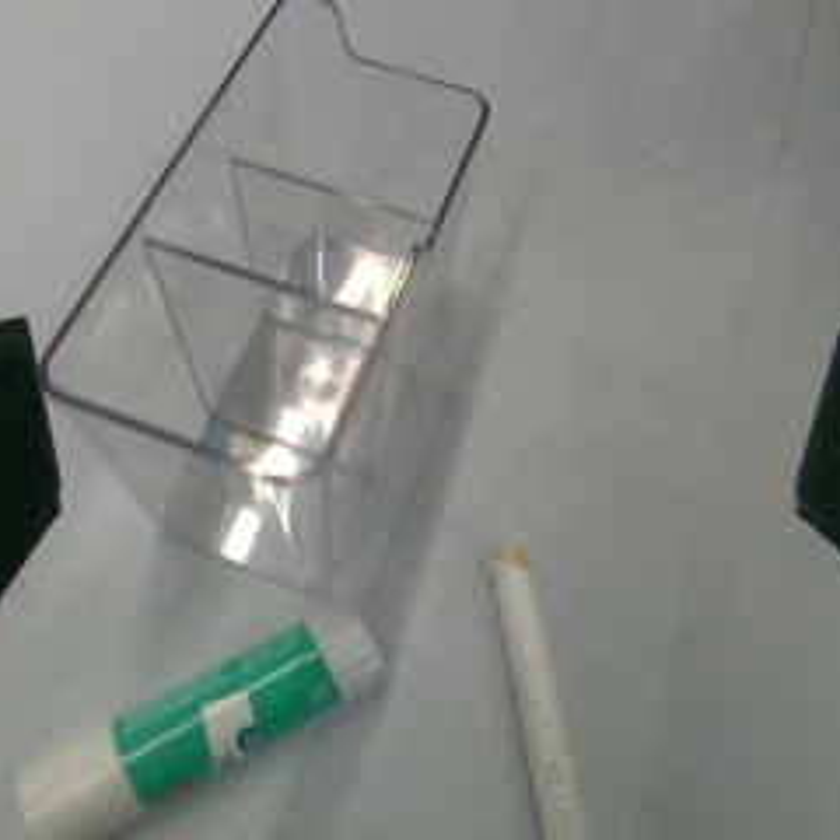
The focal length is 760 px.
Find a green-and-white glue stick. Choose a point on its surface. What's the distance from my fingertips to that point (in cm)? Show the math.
Where the fingertips would meet: pixel (408, 387), depth ~ 10.8 cm
Green-and-white glue stick: pixel (120, 771), depth ~ 19.0 cm
Forward = object depth - fingertip depth = 19.0 - 10.8 = 8.2 cm
Right of the fingertips ~ -6.8 cm
Down from the fingertips ~ 9.3 cm
Distance = sqrt(forward**2 + right**2 + down**2) = sqrt(8.2**2 + (-6.8)**2 + 9.3**2) = 14.1 cm
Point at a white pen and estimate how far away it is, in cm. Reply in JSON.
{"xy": [530, 673], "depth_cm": 21.7}
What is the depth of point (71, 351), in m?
0.16
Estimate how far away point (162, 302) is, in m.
0.19
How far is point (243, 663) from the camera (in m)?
0.20
